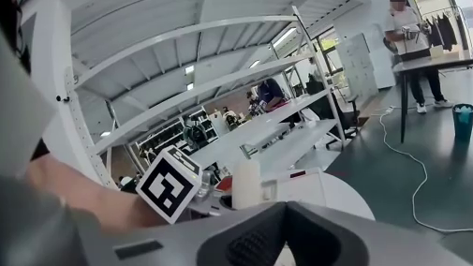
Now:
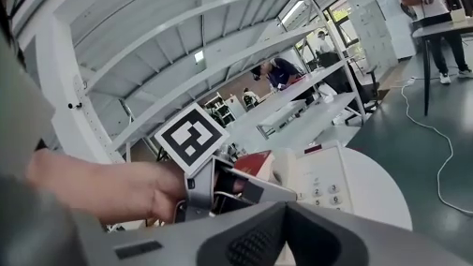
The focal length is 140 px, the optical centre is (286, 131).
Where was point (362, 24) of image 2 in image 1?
[348, 55]
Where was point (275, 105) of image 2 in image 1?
[259, 127]
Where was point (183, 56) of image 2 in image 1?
[175, 68]
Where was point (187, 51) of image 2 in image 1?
[181, 63]
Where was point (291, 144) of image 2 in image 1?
[273, 166]
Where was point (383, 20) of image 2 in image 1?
[367, 52]
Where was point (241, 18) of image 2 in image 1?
[236, 39]
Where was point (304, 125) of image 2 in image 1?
[287, 147]
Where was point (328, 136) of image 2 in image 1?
[309, 159]
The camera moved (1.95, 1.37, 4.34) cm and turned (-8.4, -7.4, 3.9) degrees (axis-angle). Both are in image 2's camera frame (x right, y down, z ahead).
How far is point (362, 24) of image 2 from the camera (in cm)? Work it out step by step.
Same point in image 1: (348, 55)
Lens distortion: too large to triangulate
Depth ≈ 303.3 cm
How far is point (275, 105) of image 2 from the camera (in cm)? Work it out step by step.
Same point in image 1: (259, 127)
Lens distortion: small
Without the rotation = (259, 127) rotated by (8.4, 7.4, -3.9) degrees = (276, 108)
Shift in y = 108 − 105 = 3 px, too small to triangulate
Depth ≈ 101.6 cm
